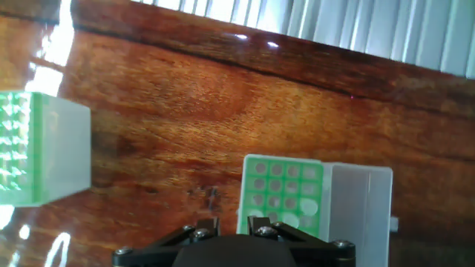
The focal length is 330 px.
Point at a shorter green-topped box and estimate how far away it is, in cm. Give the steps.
Pixel: (45, 125)
Edges: (45, 95), (45, 203)
Size in the image = 203 - 95 = 108 px
True size ≈ 11.6 cm
Distance = focal length * true size / size in the image = 330 * 11.6 / 108 = 35.4 cm
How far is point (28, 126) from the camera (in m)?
0.340
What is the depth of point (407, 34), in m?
0.493
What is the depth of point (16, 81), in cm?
47.8
